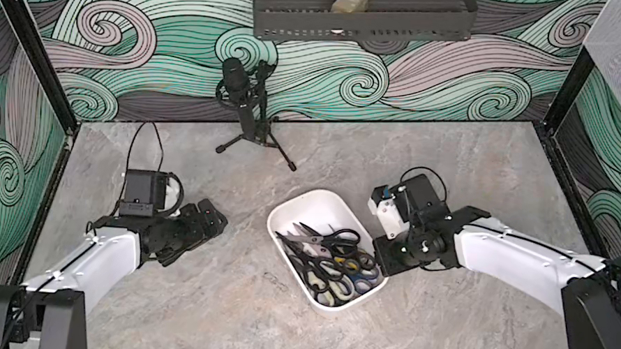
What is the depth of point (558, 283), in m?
0.512
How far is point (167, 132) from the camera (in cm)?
122.7
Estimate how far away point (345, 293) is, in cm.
92.4
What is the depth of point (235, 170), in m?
1.144
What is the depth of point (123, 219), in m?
0.692
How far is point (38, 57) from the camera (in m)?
1.093
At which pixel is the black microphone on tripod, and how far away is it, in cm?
(243, 84), 98.2 cm
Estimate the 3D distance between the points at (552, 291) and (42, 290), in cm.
51.3
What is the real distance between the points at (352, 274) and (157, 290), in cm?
36.8
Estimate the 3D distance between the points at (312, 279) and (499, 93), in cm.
67.0
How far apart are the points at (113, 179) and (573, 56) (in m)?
1.061
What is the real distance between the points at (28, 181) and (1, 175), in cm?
10.1
